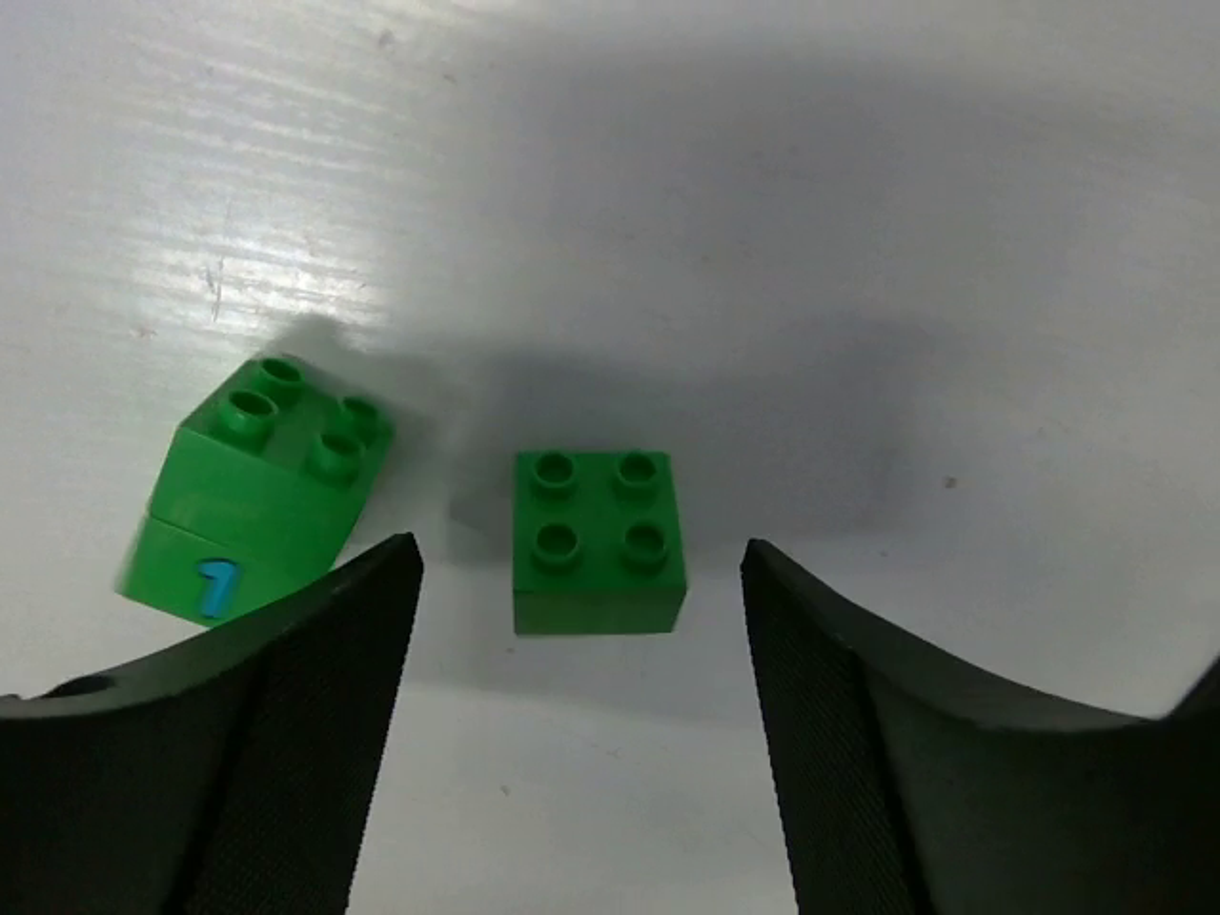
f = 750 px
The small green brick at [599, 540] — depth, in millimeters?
I'd say 137 millimeters.
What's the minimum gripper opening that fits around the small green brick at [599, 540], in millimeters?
I'd put it at 31 millimeters.
